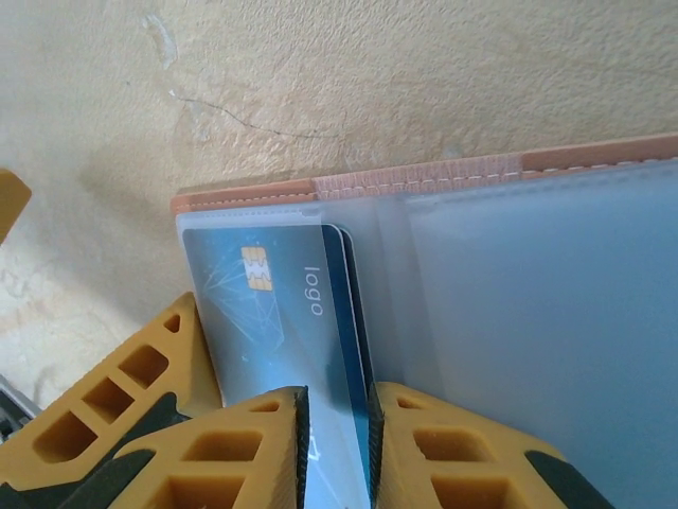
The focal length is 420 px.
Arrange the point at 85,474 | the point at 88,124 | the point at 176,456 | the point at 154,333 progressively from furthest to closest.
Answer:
1. the point at 88,124
2. the point at 154,333
3. the point at 85,474
4. the point at 176,456

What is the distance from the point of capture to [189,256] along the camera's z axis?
0.379 ft

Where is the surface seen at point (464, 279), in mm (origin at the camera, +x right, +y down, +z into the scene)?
(23, 5, 76)

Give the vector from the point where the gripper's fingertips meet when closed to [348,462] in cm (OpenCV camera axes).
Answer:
(0.2, 1.7, 0.7)

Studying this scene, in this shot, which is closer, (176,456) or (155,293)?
(176,456)

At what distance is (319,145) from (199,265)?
49mm

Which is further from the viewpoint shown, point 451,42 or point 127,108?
point 127,108

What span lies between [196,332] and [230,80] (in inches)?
2.78

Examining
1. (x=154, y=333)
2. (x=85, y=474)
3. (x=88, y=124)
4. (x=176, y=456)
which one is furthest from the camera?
(x=88, y=124)

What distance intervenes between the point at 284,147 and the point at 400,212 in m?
0.034

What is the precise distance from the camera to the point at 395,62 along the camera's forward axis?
0.075 metres

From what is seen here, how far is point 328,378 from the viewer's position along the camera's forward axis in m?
0.097

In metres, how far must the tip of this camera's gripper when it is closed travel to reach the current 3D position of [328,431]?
0.012

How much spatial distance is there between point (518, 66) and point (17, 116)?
200 millimetres

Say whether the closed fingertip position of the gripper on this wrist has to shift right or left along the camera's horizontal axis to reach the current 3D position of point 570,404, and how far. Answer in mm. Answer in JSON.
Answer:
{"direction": "right", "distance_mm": 40}

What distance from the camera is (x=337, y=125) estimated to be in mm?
87

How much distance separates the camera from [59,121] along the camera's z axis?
6.14 inches

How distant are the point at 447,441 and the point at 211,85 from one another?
3.75 inches

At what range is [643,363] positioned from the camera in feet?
0.208

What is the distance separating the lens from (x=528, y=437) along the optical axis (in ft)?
0.220

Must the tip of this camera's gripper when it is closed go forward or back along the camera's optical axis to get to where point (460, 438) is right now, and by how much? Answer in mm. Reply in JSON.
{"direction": "back", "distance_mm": 23}

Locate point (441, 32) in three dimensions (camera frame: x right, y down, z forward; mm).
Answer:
(17, -36, 69)

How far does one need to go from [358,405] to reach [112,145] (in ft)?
0.383

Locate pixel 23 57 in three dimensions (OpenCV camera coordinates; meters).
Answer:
(-0.117, -0.073, 0.155)

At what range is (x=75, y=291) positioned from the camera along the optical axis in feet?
0.681

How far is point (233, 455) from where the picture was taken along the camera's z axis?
7.3 cm

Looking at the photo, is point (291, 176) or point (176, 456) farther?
point (291, 176)
